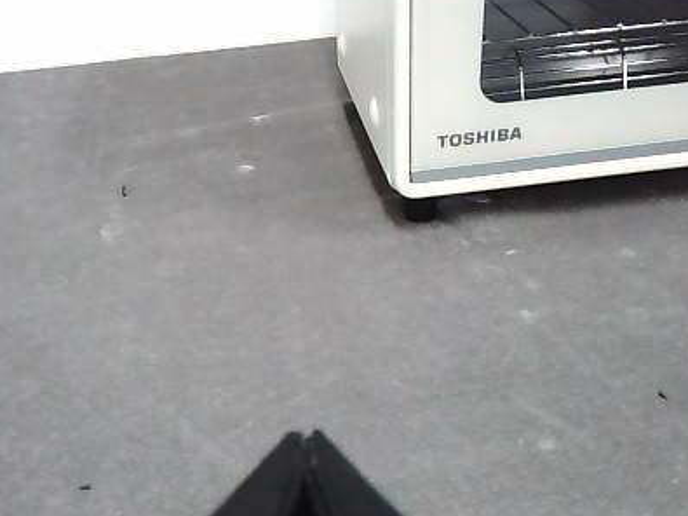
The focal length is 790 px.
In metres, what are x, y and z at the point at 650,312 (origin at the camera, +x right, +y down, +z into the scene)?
(0.133, 0.024, 0.352)

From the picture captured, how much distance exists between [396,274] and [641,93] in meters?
0.146

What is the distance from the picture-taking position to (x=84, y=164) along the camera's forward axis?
1.699 ft

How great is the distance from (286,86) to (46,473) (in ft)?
1.335

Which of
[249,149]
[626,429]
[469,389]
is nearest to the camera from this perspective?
[626,429]

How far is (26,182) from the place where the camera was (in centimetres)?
49.8

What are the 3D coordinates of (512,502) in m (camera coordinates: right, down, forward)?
(0.056, 0.082, 0.264)

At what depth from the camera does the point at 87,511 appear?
0.879ft

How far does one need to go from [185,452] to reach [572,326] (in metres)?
0.172

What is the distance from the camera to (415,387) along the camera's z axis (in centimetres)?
31.6

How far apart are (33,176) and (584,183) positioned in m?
0.339

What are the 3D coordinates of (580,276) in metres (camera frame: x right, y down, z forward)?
(0.111, 0.009, 0.379)

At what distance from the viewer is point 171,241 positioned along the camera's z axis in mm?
426

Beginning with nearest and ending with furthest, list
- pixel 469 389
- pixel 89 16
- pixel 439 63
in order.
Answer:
1. pixel 469 389
2. pixel 439 63
3. pixel 89 16

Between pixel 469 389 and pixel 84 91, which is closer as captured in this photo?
pixel 469 389

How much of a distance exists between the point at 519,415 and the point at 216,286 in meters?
0.162

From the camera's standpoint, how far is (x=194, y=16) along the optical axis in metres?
0.698

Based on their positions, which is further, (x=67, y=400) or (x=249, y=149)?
(x=249, y=149)

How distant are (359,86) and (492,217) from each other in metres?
0.119

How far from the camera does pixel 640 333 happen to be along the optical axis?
340 millimetres

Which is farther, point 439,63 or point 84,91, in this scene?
point 84,91

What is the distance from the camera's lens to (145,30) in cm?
69.6

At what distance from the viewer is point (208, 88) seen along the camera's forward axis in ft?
2.070
